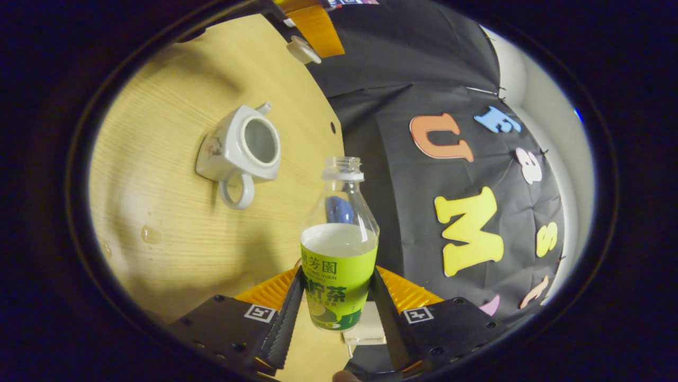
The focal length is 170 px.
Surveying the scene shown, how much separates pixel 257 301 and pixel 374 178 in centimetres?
67.0

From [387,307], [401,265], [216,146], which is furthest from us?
[401,265]

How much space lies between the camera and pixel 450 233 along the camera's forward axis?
0.548 meters

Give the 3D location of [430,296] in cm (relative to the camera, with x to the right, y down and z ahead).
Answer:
(5.6, 7.1, 7.8)

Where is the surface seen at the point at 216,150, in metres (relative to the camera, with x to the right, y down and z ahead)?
(-0.097, -0.039, 0.101)

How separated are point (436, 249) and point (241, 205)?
645mm

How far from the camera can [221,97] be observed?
0.152m

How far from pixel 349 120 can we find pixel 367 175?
39.6 cm

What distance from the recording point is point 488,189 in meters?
0.565

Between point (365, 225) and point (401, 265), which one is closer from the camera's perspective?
point (365, 225)

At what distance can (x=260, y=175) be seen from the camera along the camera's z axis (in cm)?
12.9

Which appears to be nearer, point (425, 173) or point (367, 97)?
point (425, 173)

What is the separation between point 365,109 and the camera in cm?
85.3

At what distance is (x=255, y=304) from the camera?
7.1 cm

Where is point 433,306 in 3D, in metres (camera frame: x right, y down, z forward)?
(0.049, 0.067, 0.061)

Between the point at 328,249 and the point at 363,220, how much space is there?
0.105 ft

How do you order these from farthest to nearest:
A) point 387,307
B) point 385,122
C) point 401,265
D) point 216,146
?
point 385,122 → point 401,265 → point 216,146 → point 387,307

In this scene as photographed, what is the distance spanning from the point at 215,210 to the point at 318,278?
5.25 inches

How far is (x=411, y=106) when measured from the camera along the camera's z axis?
0.807 meters

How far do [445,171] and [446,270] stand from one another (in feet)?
1.547

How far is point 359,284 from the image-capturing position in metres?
0.111

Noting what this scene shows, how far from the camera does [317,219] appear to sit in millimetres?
114

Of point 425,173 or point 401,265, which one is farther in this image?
point 425,173
